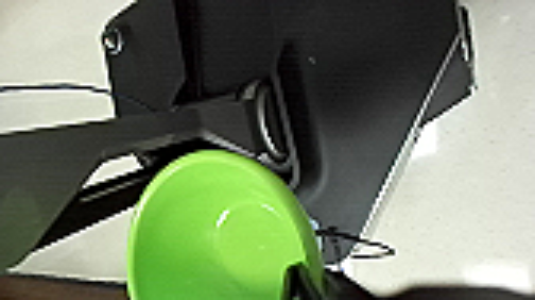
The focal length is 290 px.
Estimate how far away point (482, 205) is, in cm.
62.0
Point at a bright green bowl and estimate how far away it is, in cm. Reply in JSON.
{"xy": [221, 228], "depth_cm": 18.8}
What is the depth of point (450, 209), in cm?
64.7
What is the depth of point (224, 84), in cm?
52.6
